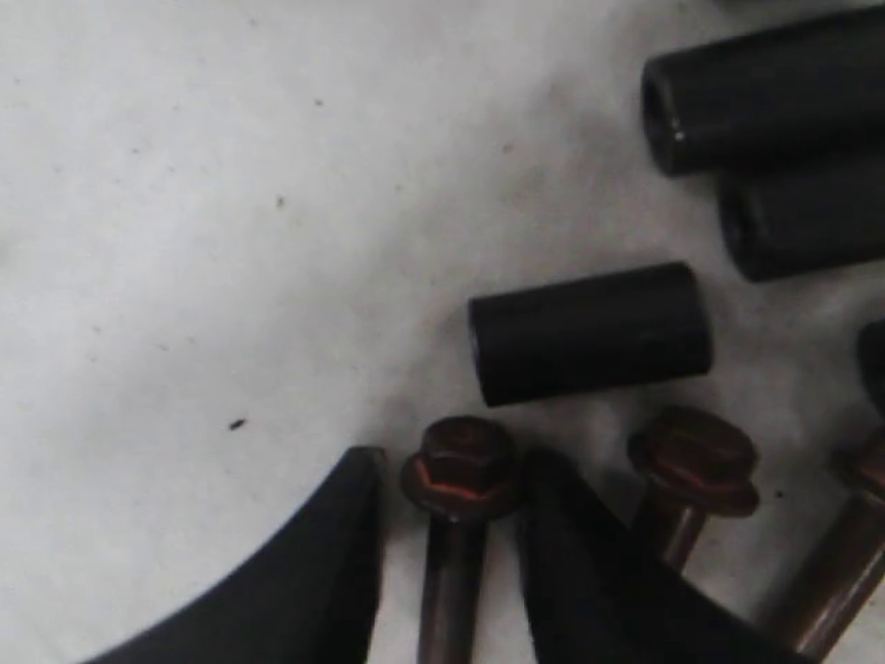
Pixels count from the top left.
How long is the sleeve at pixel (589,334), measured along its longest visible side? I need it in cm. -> 3.2 centimetres
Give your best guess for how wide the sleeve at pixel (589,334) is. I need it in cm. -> 1.6 centimetres
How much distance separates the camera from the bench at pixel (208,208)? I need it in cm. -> 11.1 centimetres
